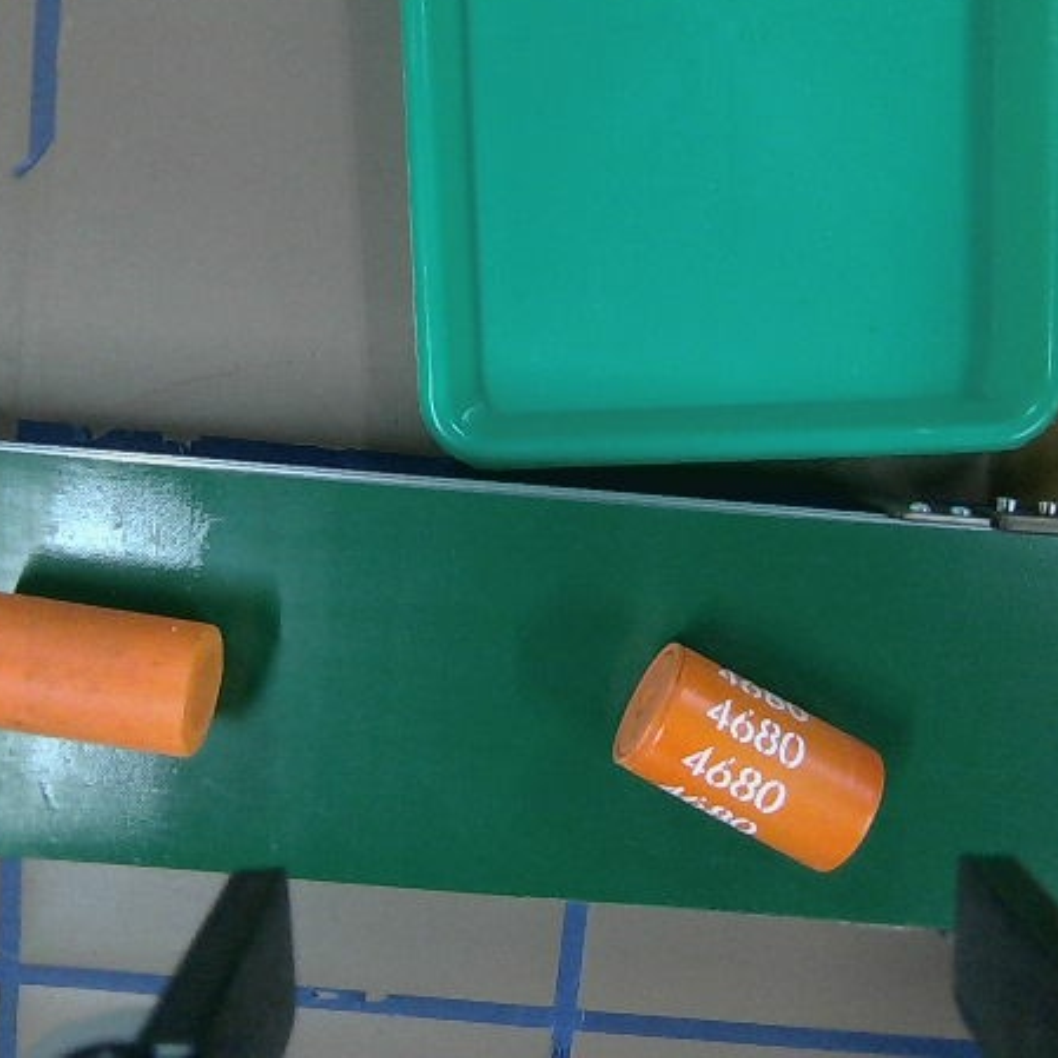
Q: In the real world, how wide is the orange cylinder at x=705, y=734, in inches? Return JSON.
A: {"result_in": 1.8}
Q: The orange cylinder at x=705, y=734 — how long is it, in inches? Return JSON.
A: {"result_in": 3.6}
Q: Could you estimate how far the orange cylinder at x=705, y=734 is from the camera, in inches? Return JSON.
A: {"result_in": 14.4}
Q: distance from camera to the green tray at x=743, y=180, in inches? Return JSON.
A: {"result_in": 17.1}
